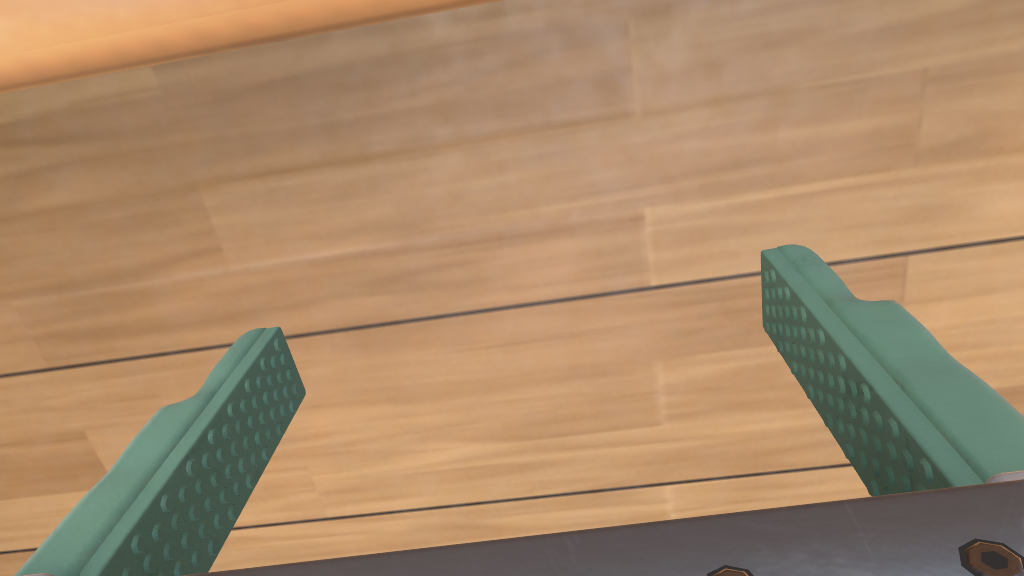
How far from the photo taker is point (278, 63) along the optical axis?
857mm

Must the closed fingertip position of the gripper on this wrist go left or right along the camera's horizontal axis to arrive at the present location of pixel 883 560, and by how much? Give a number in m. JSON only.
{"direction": "right", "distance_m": 0.030}

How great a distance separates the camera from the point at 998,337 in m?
0.998

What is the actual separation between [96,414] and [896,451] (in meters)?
1.307

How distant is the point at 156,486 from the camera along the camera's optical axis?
10.6 centimetres

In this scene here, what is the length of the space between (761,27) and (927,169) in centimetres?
31.2

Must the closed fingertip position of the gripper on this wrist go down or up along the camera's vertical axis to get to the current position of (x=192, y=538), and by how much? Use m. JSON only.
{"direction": "down", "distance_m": 0.034}

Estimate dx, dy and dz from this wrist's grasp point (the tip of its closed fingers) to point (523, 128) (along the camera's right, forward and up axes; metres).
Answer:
(0.014, 0.731, 0.226)

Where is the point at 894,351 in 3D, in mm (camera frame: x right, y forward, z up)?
(59, 100, -10)

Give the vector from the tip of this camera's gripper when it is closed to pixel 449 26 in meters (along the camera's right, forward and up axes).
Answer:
(-0.081, 0.677, 0.343)

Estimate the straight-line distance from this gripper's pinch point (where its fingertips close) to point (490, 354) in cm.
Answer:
89.7

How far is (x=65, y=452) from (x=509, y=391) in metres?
0.813

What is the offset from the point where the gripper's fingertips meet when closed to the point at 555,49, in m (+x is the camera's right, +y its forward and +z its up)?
(0.055, 0.685, 0.317)

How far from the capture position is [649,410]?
108.0cm

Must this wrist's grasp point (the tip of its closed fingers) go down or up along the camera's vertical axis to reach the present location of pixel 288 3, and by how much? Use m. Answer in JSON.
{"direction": "up", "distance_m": 0.066}

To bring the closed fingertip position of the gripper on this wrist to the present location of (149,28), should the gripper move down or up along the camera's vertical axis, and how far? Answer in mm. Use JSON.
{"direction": "up", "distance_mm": 62}

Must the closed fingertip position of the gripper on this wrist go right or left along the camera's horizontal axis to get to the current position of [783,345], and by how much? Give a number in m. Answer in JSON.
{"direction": "right", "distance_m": 0.054}

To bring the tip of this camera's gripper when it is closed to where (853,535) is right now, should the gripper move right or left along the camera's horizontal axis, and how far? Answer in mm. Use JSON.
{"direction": "right", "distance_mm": 29}

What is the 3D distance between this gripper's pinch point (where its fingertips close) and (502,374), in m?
0.917

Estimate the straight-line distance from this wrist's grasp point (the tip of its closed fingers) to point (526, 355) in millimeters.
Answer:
895
